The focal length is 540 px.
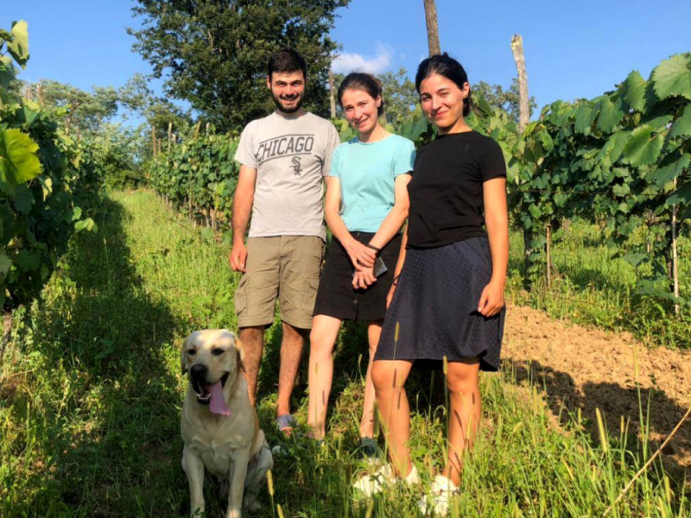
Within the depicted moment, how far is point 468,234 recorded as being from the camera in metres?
2.48

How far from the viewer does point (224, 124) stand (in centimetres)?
3270

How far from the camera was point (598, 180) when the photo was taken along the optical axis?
610 cm

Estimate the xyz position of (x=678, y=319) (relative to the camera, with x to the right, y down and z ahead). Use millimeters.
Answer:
(2987, 546, 4840)

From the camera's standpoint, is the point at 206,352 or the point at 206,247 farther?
the point at 206,247

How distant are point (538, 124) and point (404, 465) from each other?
14.8 ft

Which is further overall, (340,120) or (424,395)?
(340,120)

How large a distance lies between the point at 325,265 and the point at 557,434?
5.11ft

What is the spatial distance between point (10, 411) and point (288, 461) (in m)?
1.91

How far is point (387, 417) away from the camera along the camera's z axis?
8.33 feet

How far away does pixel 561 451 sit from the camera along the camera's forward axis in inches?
94.2

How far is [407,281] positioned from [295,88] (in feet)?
4.98

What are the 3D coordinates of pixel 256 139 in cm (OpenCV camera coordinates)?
(-57, -76, 347)

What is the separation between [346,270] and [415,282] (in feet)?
2.25

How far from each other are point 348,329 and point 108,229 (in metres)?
8.32

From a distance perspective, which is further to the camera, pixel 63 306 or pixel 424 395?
pixel 63 306

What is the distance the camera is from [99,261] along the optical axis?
7.84 meters

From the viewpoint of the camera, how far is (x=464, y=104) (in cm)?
262

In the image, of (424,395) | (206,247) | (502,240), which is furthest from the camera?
(206,247)

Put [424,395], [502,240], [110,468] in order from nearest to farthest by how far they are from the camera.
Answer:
[502,240] → [110,468] → [424,395]

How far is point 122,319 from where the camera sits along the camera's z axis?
523cm

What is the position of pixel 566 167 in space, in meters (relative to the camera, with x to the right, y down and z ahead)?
(2.53, -1.05, 6.19)

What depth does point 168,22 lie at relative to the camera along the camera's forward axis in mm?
33018
